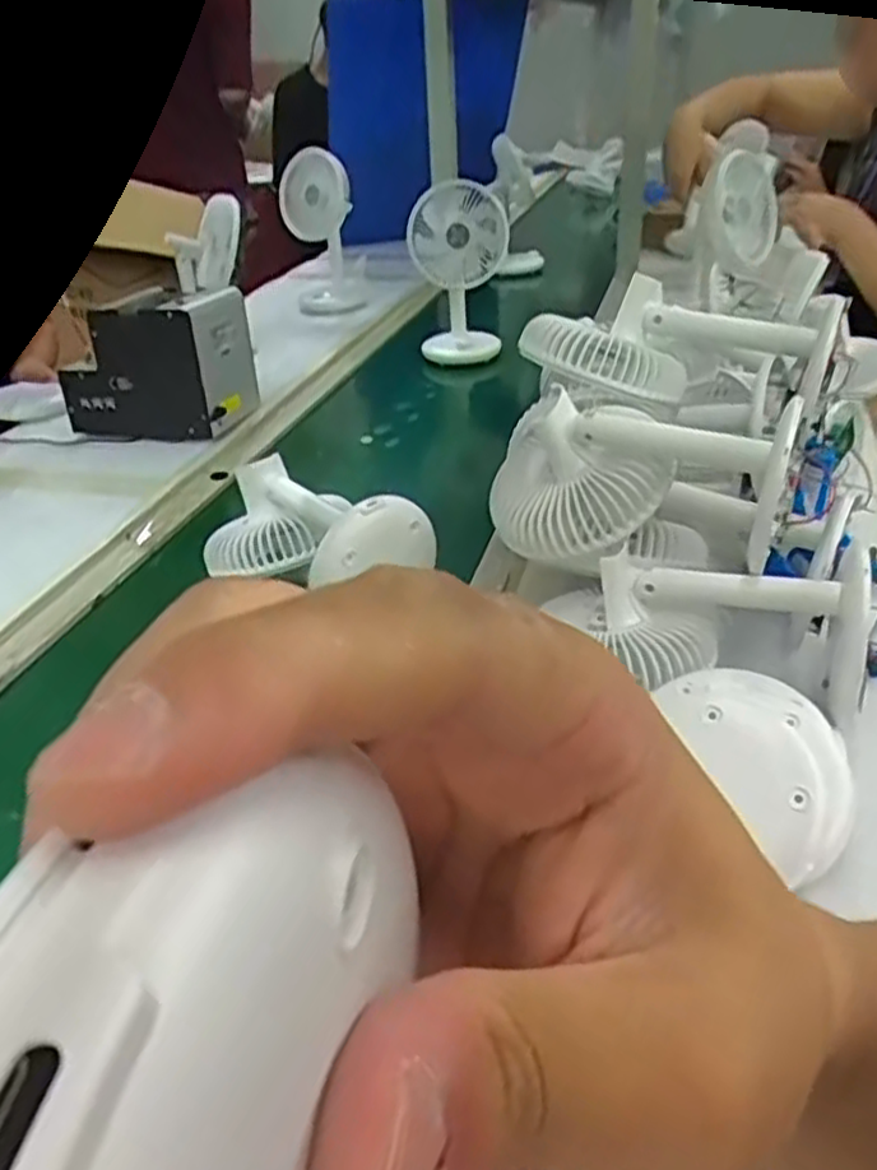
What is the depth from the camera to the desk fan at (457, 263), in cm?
130.2
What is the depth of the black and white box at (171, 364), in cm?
102.9
